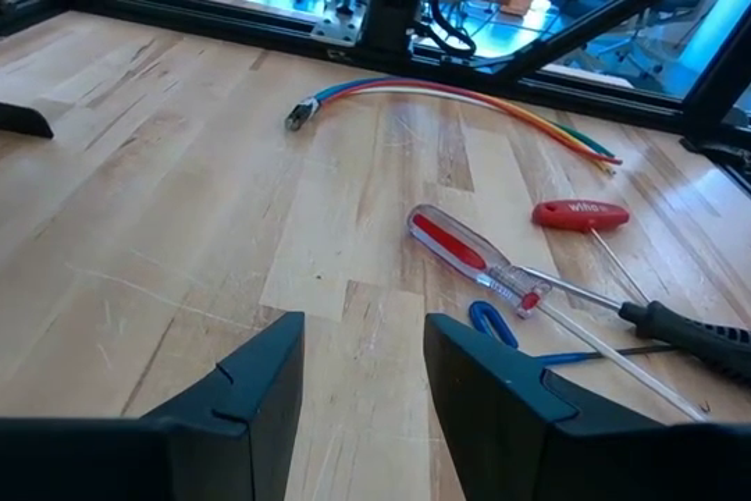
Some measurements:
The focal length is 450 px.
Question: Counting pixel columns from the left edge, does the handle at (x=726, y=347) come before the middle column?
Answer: No.

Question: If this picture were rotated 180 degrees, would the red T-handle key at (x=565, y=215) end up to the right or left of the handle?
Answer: Right.

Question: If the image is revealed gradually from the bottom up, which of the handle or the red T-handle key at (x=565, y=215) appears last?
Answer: The red T-handle key.

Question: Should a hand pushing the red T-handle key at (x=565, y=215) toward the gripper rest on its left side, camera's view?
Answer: No.

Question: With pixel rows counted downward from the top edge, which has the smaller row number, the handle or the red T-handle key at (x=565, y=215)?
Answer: The red T-handle key.

